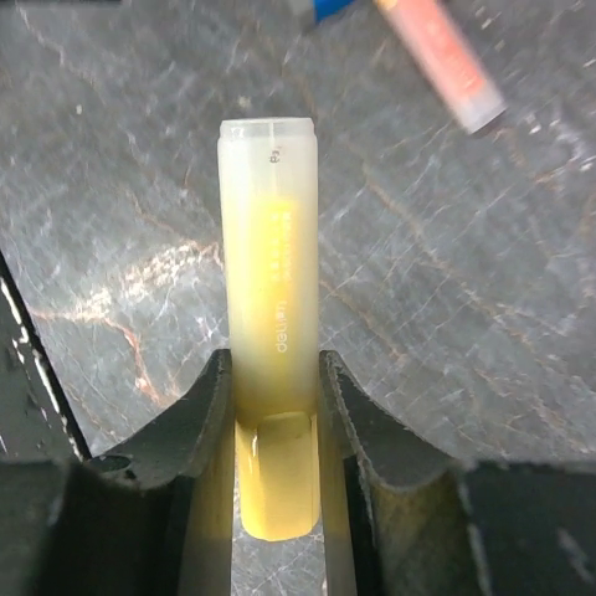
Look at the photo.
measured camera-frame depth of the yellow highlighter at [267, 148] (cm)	11.8
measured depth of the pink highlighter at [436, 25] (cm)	25.5
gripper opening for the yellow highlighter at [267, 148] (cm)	2.1
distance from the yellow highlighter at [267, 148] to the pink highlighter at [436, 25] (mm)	185
